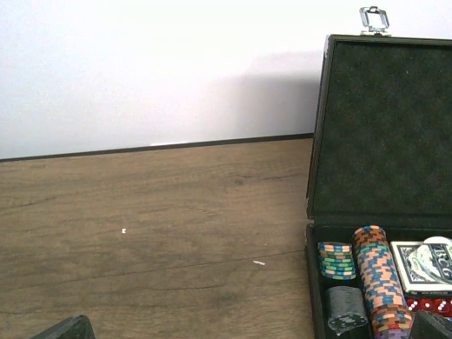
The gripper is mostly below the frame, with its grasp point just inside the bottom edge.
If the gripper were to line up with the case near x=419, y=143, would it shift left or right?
Right
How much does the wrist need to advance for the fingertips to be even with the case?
307 millimetres
